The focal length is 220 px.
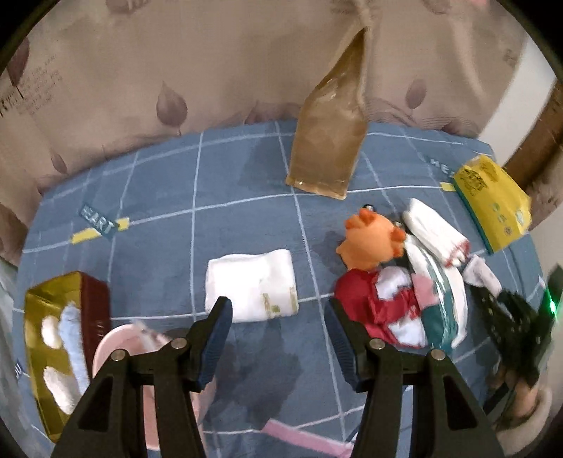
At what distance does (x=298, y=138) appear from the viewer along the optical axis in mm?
199

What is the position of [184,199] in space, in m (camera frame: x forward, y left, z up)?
(0.258, 0.120, 0.056)

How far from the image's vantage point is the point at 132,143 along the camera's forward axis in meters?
0.297

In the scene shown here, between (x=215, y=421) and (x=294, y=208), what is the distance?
0.248m

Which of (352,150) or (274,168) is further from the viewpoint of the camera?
(274,168)

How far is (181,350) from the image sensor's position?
70 millimetres

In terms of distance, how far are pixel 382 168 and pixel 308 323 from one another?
0.807ft

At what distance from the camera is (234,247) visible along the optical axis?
0.230 m

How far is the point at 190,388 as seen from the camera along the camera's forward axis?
0.201 ft

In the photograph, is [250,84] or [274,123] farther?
[274,123]

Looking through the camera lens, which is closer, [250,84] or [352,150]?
[352,150]

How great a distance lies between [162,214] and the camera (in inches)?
9.79

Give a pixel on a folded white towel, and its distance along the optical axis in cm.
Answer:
(252, 285), 18.3 cm

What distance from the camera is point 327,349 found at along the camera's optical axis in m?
0.184

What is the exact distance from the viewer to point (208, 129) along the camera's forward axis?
321mm

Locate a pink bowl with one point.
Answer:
[106, 352]

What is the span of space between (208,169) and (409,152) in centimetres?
33.7

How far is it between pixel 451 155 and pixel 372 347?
46.7 cm

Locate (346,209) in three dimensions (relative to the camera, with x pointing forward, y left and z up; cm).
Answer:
(25.4, -8.3, 4.1)
